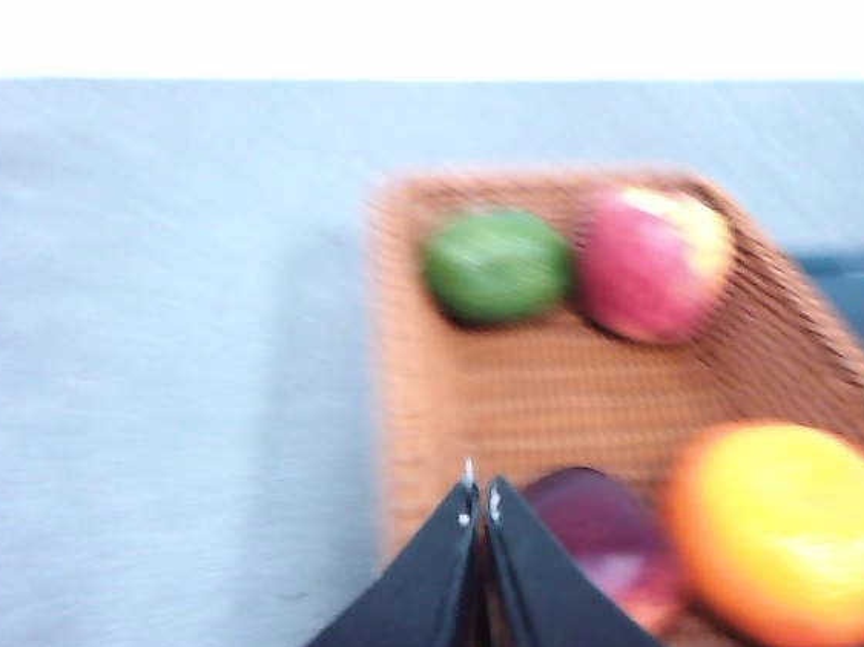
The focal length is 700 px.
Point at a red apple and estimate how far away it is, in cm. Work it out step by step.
Pixel: (657, 250)
Opposite edges: (578, 256), (726, 275)
Apparent size = sqrt((726 - 578)**2 + (275 - 256)**2) = 149 px
Real size ~ 7.1 cm
Depth = focal length * real size / apparent size = 700 * 7.1 / 149 = 33.4 cm
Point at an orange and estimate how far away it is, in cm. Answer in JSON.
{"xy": [800, 534], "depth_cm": 21.0}
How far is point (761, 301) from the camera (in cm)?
33.5
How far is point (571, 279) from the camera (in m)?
0.36
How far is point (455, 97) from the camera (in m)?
0.64
